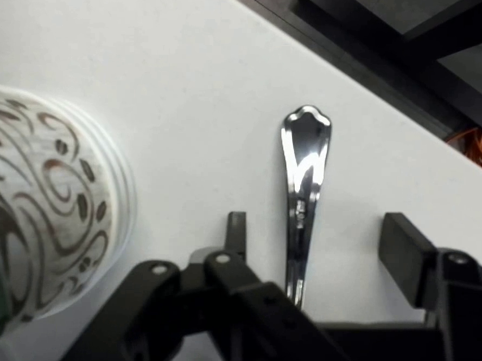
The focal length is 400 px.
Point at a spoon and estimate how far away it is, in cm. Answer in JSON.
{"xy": [303, 199], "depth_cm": 16.8}
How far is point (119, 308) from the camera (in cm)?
9.9
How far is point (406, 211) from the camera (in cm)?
17.3
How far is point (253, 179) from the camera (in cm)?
16.9
